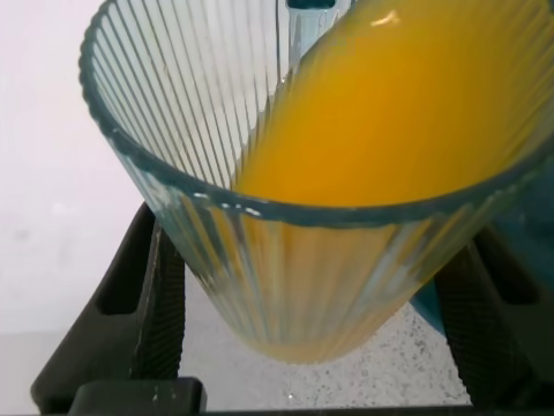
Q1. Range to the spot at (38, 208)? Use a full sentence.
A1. The distance from the camera to the spot at (38, 208) comes out to 52.4 centimetres.

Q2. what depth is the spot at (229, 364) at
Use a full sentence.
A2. The spot at (229, 364) is at a depth of 49.6 centimetres.

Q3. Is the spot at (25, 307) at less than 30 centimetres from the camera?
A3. no

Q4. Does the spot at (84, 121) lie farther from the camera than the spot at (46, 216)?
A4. no

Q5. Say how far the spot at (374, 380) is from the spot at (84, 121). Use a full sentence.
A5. Measured in 3D, the distance from the spot at (374, 380) to the spot at (84, 121) is 38.4 centimetres.

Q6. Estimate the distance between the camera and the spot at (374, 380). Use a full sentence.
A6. Relative to the camera, the spot at (374, 380) sits at a depth of 29.9 centimetres.

